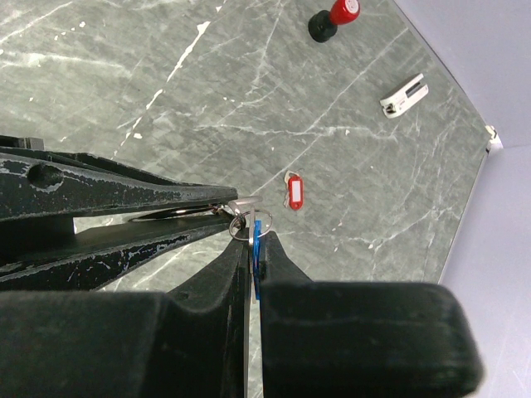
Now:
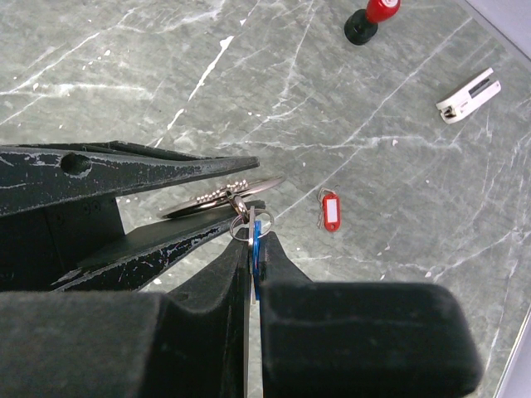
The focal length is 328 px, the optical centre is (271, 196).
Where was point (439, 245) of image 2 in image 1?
[379, 221]
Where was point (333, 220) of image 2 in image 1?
[297, 200]
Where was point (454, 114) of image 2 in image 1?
[394, 111]
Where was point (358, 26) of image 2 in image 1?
[321, 25]
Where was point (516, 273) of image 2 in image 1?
[433, 243]
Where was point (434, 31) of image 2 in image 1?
[379, 36]
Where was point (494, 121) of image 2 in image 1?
[421, 118]
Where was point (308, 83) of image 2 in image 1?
[276, 73]
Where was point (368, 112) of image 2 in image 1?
[327, 104]
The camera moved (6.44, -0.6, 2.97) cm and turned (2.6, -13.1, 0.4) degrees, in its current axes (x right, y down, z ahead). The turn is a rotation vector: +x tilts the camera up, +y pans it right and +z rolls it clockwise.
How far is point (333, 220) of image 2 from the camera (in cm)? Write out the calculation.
Match in image 1: (297, 200)
Lens distortion: small
Without the rotation = (297, 200) rotated by (-2.6, 13.1, -0.4) degrees = (375, 215)
Shift in x = 375 - 333 = 42 px
Pixels from centre = 375 - 271 = 104 px
Depth = (focal length * move right - pixels from centre * move ahead) / shift = (328 * 6.44 - 104 * 2.97) / 42 = (2112.32 - 308.88) / 42 = 1803.44 / 42 = 42.9 cm
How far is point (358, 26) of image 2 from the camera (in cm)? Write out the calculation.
Match in image 1: (321, 25)
Lens distortion: small
Without the rotation = (321, 25) rotated by (-2.6, 13.1, -0.4) degrees = (399, 33)
Shift in x = 399 - 358 = 41 px
Pixels from centre = 399 - 271 = 128 px
Depth = (focal length * move right - pixels from centre * move ahead) / shift = (328 * 6.44 - 128 * 2.97) / 41 = (2112.32 - 380.16) / 41 = 1732.16 / 41 = 42.2 cm
